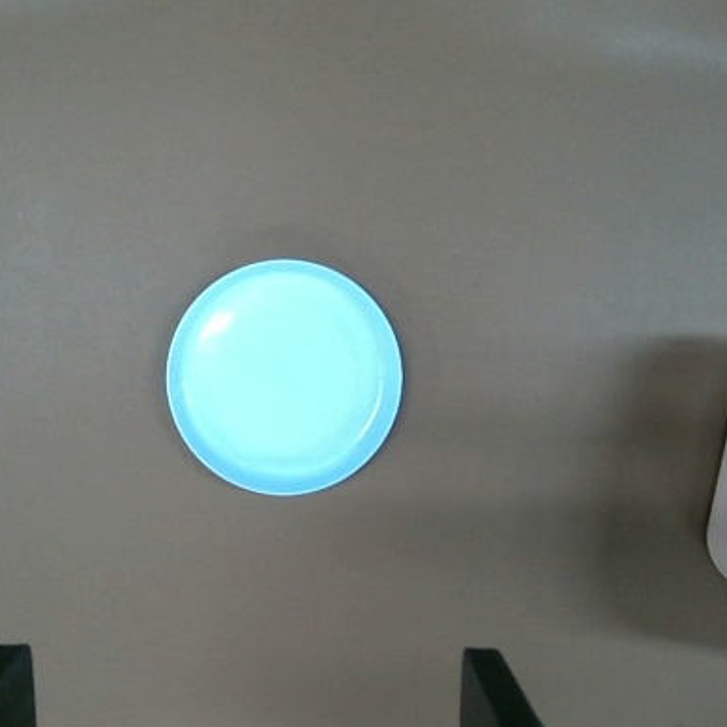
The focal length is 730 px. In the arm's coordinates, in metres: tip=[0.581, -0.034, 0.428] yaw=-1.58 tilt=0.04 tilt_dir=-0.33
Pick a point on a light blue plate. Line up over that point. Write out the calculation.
Light blue plate: at (283, 368)
Where the gripper would land: (275, 463)
Offset right in the picture ≈ 0.008 m
Offset up in the picture ≈ 0.077 m
Picture right, in the arm's axes = (cos(yaw), sin(yaw)) = (cos(-1.58), sin(-1.58)) = (-0.009, -1.000)
Picture up, in the arm's axes = (-sin(yaw), cos(yaw)) = (1.000, -0.009)
Move = offset right · picture right + offset up · picture up = 0.008 · (-0.009, -1.000) + 0.077 · (1.000, -0.009) = (0.077, -0.009) m
New position = tip + move = (0.581, -0.034) + (0.077, -0.009) = (0.658, -0.043) m
Distance to move = √(0.077² + (-0.009)²) = 0.078 m
Lined up already (within 0.02 m)? 0.078 ≥ 0.02, so no
